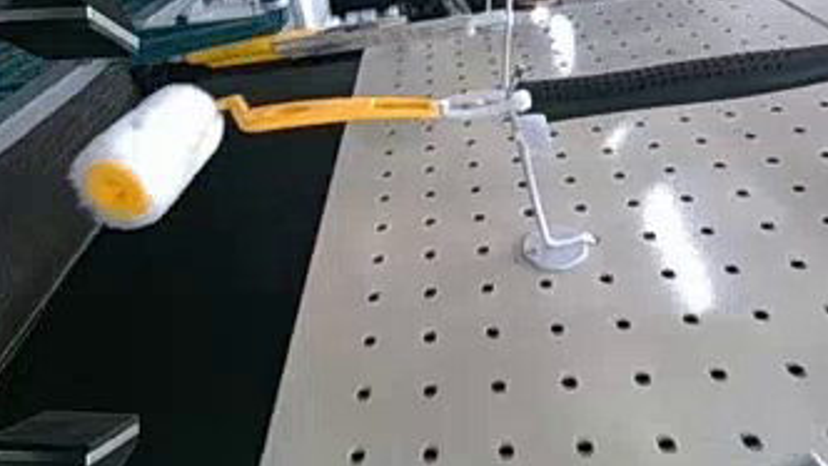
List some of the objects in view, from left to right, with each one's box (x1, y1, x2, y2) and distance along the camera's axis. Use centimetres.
white paint roller: [70, 85, 224, 229], 22.7 cm
yellow handled tool: [219, 95, 441, 132], 24.7 cm

